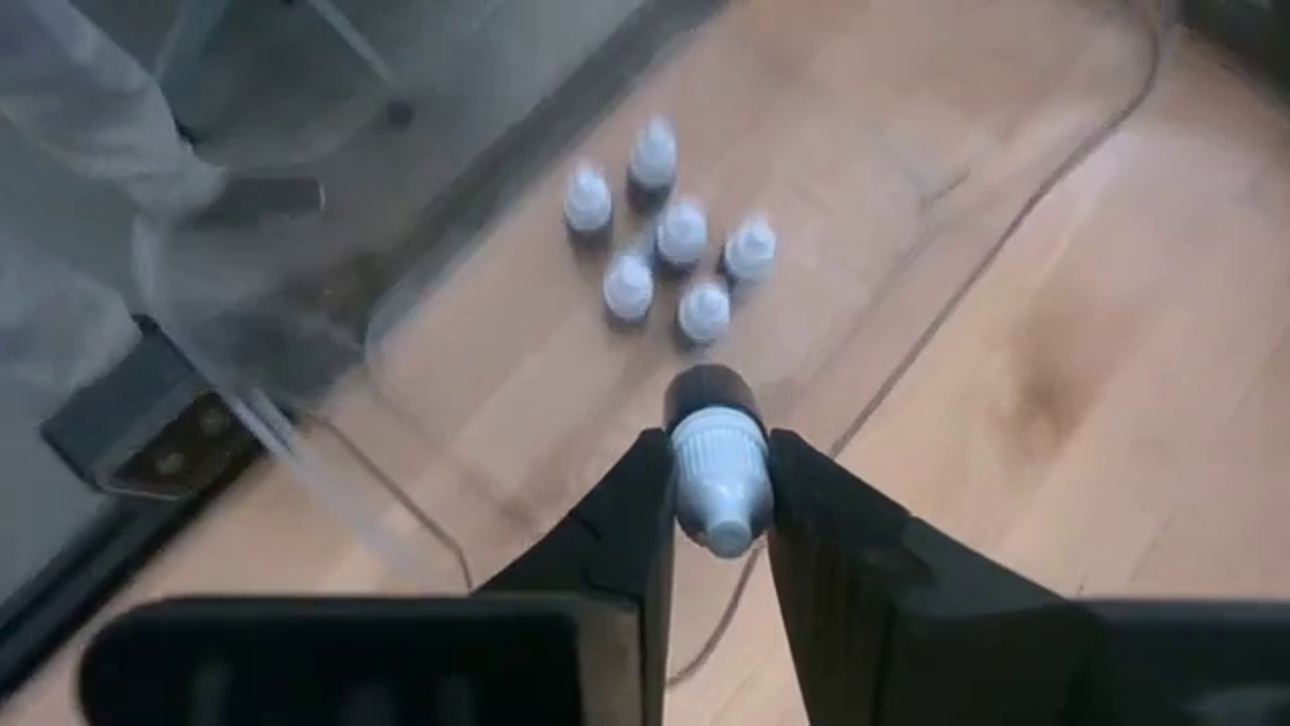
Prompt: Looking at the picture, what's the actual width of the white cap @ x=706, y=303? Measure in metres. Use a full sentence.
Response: The true width of the white cap @ x=706, y=303 is 0.018 metres.

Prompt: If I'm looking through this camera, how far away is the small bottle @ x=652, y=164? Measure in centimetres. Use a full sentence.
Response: From the viewpoint of this photo, the small bottle @ x=652, y=164 is 25.0 centimetres away.

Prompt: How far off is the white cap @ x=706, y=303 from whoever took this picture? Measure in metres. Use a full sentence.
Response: In camera coordinates, the white cap @ x=706, y=303 has a depth of 0.228 metres.

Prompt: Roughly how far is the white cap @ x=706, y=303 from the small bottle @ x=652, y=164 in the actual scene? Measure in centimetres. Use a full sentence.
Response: The Euclidean distance from the white cap @ x=706, y=303 to the small bottle @ x=652, y=164 measures 6.2 centimetres.

